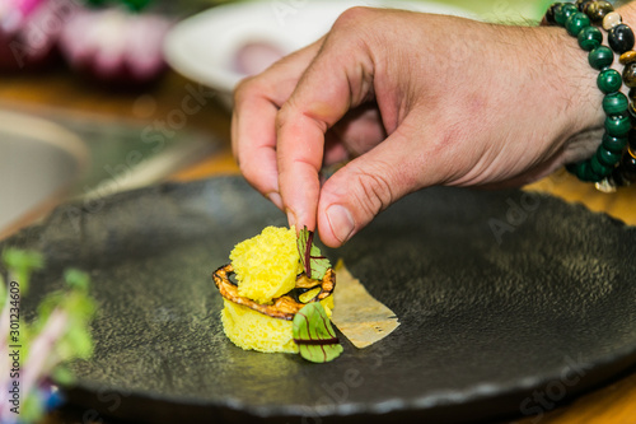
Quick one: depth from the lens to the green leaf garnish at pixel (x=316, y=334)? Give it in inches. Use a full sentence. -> Along the camera's viewing axis, the green leaf garnish at pixel (x=316, y=334) is 16 in out.
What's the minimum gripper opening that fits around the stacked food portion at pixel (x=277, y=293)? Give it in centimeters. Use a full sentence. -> The true width of the stacked food portion at pixel (x=277, y=293) is 5 cm.
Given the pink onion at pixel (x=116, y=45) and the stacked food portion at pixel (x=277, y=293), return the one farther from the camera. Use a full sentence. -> From the camera's viewpoint, the farther of the pink onion at pixel (x=116, y=45) and the stacked food portion at pixel (x=277, y=293) is the pink onion.
